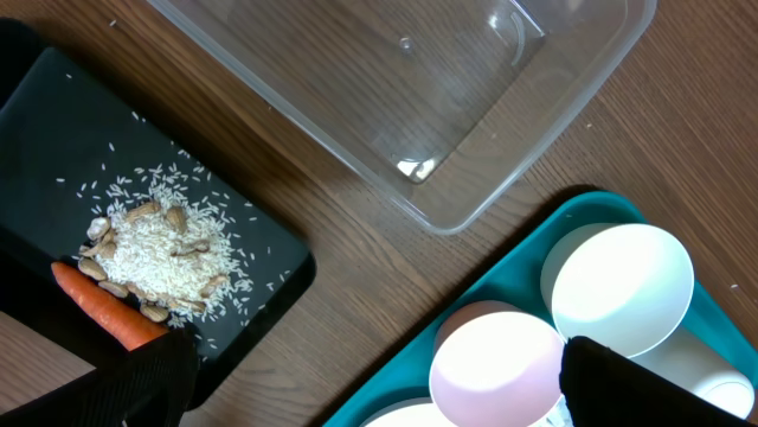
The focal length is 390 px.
**Which 3D move takes the black tray @ (64, 116) to the carrot @ (127, 325), stated as camera left/right, up/down and forward/back distances?**
right: 3.2 cm, down: 16.5 cm, forward: 2.5 cm

**For the black tray @ (64, 116), the stationary target, which direction must the cup be moved horizontally in the image?**
left

**To land on the cup, should the black tray @ (64, 116) move up or down on screen?**
down

**So if the arm pushes the gripper 11 cm forward, do the fingertips end up past the cup or not? Answer yes or no.**
no

